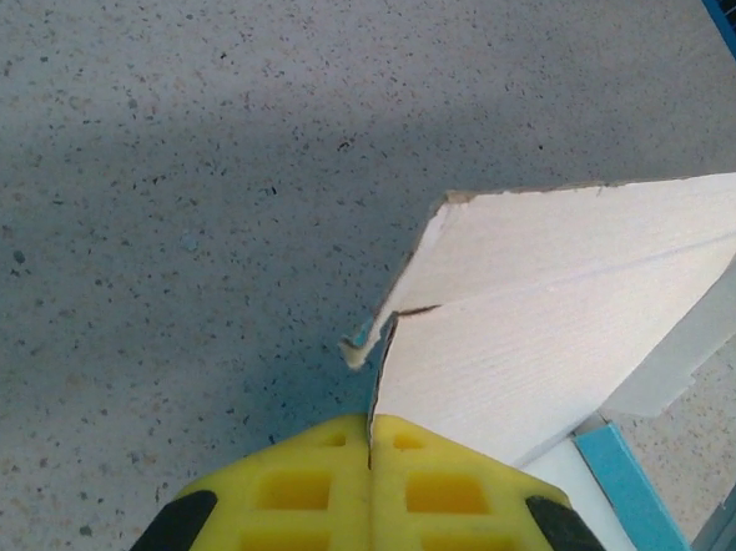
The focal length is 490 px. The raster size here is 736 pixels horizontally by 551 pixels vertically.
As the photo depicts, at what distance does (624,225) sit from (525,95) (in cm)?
27.3

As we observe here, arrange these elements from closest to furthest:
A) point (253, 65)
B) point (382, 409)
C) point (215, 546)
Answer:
point (215, 546), point (382, 409), point (253, 65)

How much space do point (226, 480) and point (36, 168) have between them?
0.190 meters

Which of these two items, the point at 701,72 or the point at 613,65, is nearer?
the point at 613,65

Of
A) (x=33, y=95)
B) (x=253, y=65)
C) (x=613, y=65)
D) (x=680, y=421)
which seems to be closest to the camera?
(x=33, y=95)

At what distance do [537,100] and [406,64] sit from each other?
115 millimetres

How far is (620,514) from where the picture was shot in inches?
10.29

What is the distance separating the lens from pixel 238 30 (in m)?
0.259

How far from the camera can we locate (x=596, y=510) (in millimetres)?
260

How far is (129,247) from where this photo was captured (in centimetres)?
20.5

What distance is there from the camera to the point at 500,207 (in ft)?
0.273

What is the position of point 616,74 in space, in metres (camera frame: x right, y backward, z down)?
(0.220, -0.424, -0.178)

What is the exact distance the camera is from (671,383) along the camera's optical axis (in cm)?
24.1

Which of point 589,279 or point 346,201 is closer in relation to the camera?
point 589,279

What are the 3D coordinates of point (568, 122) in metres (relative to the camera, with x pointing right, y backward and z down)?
(0.154, -0.372, -0.118)

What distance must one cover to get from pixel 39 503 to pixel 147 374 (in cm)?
5.4

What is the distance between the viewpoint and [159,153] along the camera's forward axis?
0.221 m

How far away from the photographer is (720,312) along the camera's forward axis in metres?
0.215

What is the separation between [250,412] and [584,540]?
0.573 ft

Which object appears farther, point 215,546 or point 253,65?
point 253,65

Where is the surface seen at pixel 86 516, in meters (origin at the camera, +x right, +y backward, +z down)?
(-0.102, -0.174, 0.087)

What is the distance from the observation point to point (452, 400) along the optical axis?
128 mm

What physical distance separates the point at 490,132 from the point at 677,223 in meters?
0.205
